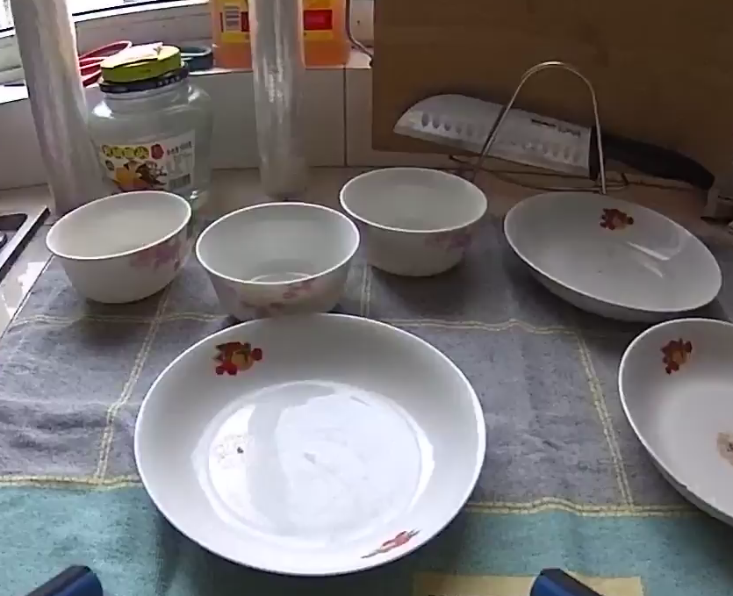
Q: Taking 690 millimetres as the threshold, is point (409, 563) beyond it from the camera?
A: No.
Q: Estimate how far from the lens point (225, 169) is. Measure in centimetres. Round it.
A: About 67 centimetres.
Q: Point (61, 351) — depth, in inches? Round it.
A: Around 17 inches.
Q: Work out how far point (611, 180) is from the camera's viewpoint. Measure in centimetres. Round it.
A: Around 58 centimetres.
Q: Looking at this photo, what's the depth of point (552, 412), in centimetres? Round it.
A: About 39 centimetres.
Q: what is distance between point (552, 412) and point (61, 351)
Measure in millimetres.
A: About 332 millimetres apart.
